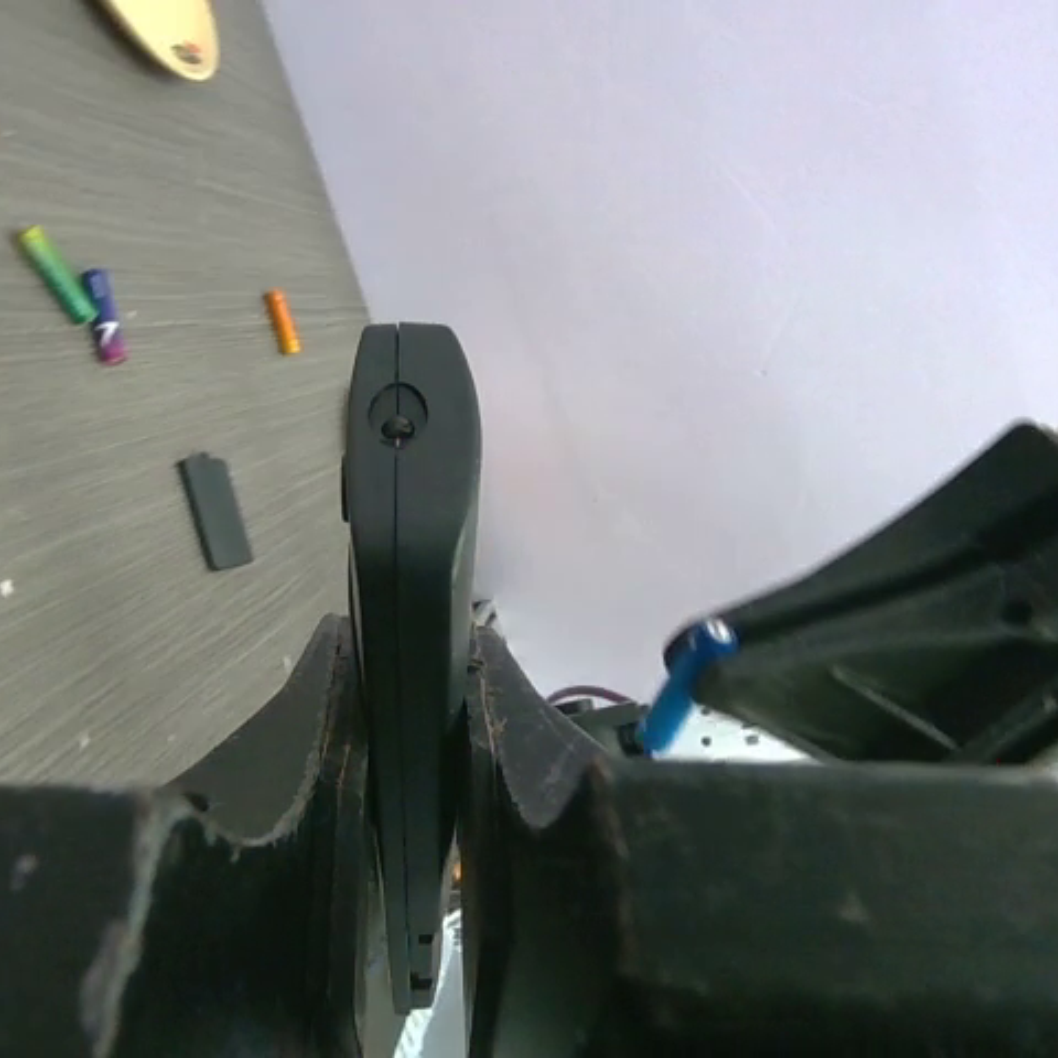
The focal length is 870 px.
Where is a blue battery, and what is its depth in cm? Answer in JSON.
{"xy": [111, 351], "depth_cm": 38.2}
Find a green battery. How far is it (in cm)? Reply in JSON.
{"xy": [38, 247], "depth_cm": 35.4}
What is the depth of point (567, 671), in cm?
86.3
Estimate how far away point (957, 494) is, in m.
0.24
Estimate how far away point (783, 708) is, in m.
0.23
